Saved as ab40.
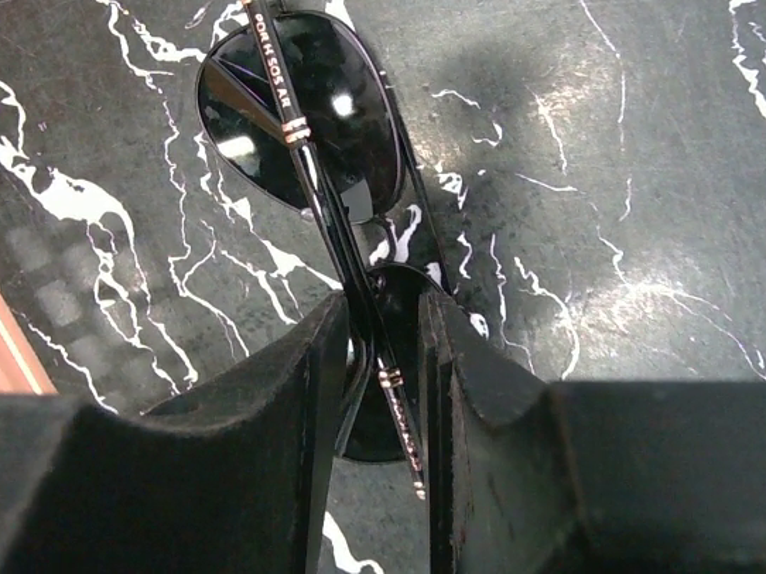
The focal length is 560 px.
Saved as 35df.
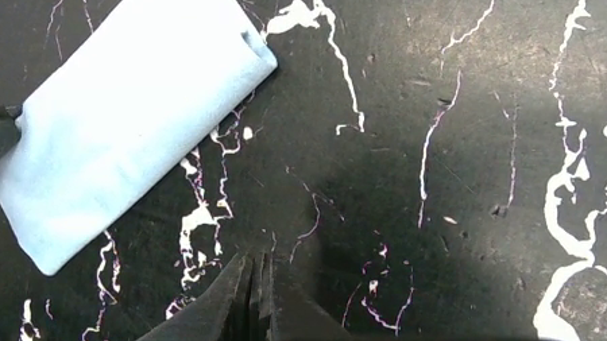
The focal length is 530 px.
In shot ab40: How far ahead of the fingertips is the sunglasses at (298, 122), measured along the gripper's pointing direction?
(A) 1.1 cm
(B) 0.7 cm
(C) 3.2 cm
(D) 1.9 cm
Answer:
(C) 3.2 cm
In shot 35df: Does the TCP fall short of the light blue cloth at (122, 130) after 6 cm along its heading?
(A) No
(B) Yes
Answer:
(B) Yes
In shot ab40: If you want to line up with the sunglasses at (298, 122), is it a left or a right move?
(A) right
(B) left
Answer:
(B) left
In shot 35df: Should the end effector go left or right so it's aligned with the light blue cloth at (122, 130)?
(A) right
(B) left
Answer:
(B) left
